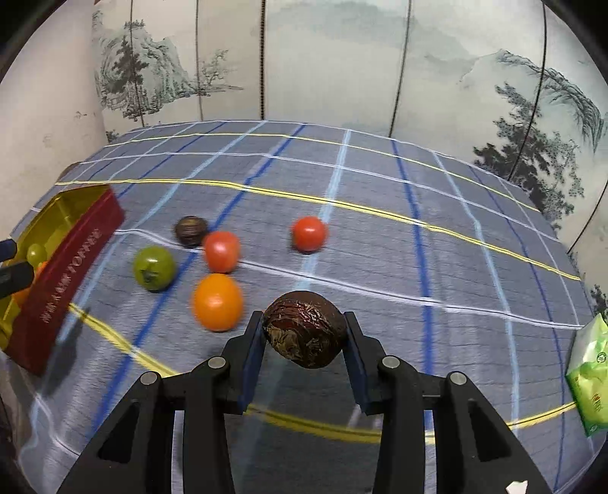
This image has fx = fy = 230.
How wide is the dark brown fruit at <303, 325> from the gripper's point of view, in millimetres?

37 mm.

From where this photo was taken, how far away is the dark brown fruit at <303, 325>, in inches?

3.6 in.

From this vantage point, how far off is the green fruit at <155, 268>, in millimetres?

152 mm.

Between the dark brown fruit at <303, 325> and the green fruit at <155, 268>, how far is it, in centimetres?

12.7 cm.

